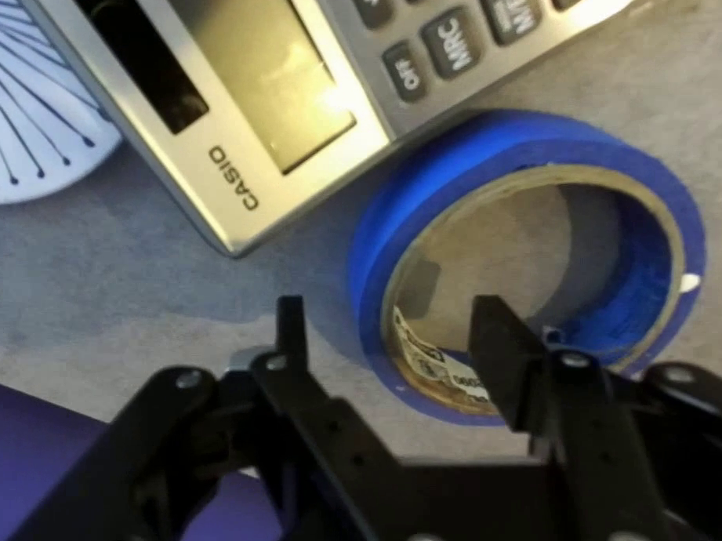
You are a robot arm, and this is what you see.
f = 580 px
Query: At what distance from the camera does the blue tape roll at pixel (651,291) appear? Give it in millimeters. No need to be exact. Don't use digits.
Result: One hundred sixty-three millimetres
